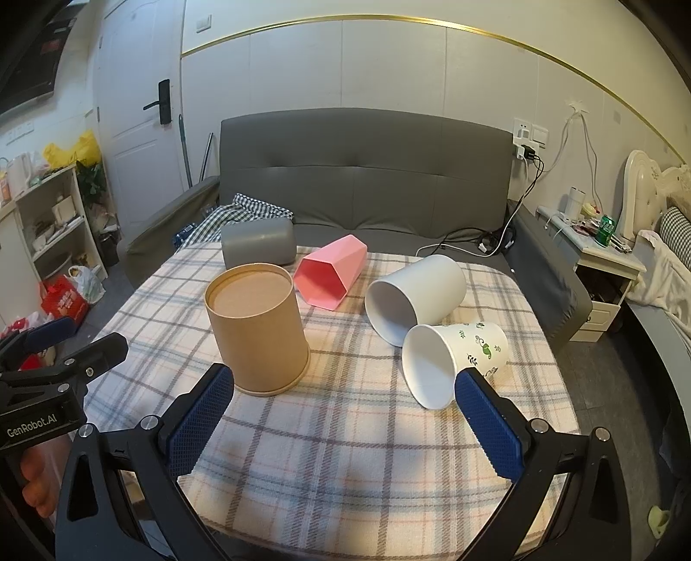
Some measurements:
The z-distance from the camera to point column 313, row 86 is 81.1 centimeters.
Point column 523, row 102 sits 67.4 centimeters from the camera.
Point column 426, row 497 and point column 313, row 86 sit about 117.4 centimeters from each other.
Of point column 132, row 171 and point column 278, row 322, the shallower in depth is point column 278, row 322.
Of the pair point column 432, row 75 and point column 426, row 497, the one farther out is point column 432, row 75.
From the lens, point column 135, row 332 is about 25.9 centimeters away.
